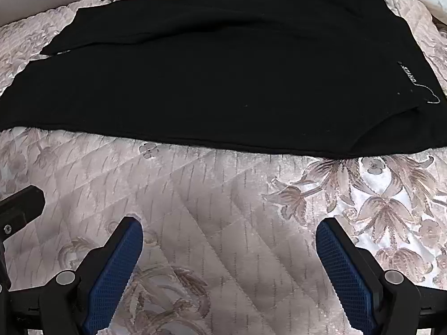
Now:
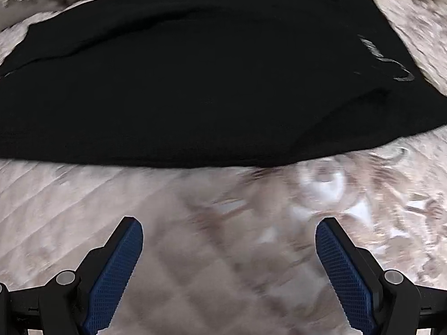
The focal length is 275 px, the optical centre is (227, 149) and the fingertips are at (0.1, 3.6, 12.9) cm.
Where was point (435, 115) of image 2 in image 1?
out of view
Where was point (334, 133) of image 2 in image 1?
[382, 138]
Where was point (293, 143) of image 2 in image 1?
[353, 144]
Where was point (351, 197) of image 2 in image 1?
[395, 187]
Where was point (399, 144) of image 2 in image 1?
[428, 152]
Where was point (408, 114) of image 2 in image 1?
[435, 130]
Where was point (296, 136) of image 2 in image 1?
[354, 139]
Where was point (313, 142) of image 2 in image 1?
[367, 144]
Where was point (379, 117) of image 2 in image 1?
[414, 129]
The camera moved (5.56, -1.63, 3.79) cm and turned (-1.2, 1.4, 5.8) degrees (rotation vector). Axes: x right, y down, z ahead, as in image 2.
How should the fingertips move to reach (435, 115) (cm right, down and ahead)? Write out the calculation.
In image 1: out of view, so can't triangulate
Depth ≈ 16.5 cm
Right of the camera ≈ 15.9 cm
Down from the camera ≈ -2.6 cm
From the fingertips = (right, down, depth) - fingertips = (15.9, -2.6, 16.5) - (0.1, 3.6, 12.9) = (15.8, -6.2, 3.6) cm
Between the fingers? no
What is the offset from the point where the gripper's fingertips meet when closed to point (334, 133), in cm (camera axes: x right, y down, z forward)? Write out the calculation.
In image 1: (382, 138)
Lens distortion: too large to triangulate
Depth ≈ 17.0 cm
Right of the camera ≈ 7.0 cm
Down from the camera ≈ -1.0 cm
From the fingertips = (right, down, depth) - fingertips = (7.0, -1.0, 17.0) - (0.1, 3.6, 12.9) = (6.9, -4.6, 4.1) cm
Between the fingers? no
